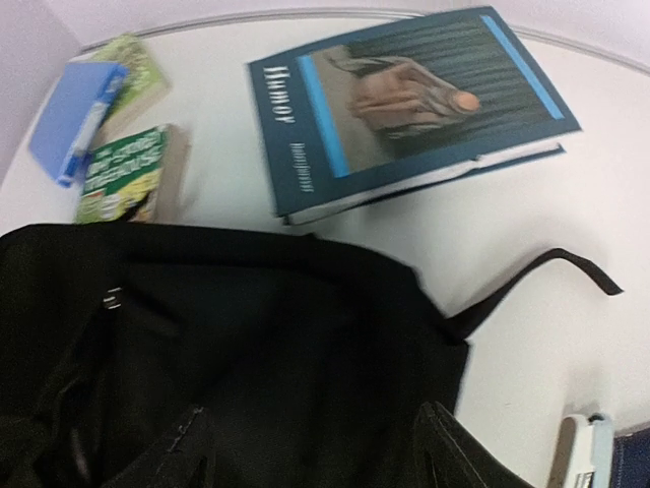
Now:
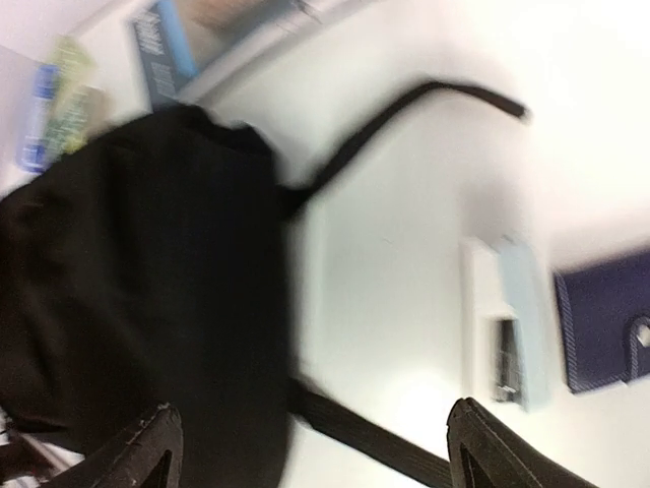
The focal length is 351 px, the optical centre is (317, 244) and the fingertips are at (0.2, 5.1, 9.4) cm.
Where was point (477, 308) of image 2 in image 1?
[574, 469]
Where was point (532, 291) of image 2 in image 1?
[608, 456]
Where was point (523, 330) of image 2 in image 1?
[597, 483]
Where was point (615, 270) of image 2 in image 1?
out of view
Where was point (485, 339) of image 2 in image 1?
[574, 487]
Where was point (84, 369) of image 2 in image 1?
out of view
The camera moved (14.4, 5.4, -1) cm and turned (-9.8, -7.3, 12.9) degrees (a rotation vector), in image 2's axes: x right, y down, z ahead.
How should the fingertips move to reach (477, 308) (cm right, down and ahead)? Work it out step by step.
In image 1: (574, 469)
Lens distortion: too large to triangulate
Estimated depth ≈ 17.0 cm
Right of the camera ≈ 8.5 cm
Down from the camera ≈ 3.4 cm
Offset = (right, down, depth) - fingertips = (8.5, 3.4, 17.0) - (0.2, 5.1, 9.4) = (8.3, -1.7, 7.6) cm
Between the fingers? no
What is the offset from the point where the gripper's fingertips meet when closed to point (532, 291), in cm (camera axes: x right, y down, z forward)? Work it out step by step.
In image 1: (608, 456)
Lens distortion: too large to triangulate
Estimated depth ≈ 16.5 cm
Right of the camera ≈ 11.7 cm
Down from the camera ≈ 2.5 cm
Offset = (right, down, depth) - fingertips = (11.7, 2.5, 16.5) - (0.2, 5.1, 9.4) = (11.5, -2.6, 7.1) cm
Between the fingers? no
